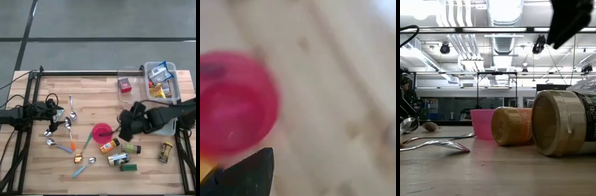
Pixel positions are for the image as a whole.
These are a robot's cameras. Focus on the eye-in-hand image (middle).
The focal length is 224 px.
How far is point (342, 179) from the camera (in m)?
0.290
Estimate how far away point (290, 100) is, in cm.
30.1
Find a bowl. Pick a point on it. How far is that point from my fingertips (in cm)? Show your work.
Where the fingertips would meet: pixel (344, 159), depth ~ 10.9 cm
Bowl: pixel (221, 102), depth ~ 28.0 cm
Forward = object depth - fingertip depth = 28.0 - 10.9 = 17.1 cm
Right of the fingertips ~ -13.7 cm
Down from the fingertips ~ -4.2 cm
Straight-line distance = sqrt(forward**2 + right**2 + down**2) = sqrt(17.1**2 + (-13.7)**2 + (-4.2)**2) = 22.3 cm
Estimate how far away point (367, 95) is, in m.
0.328
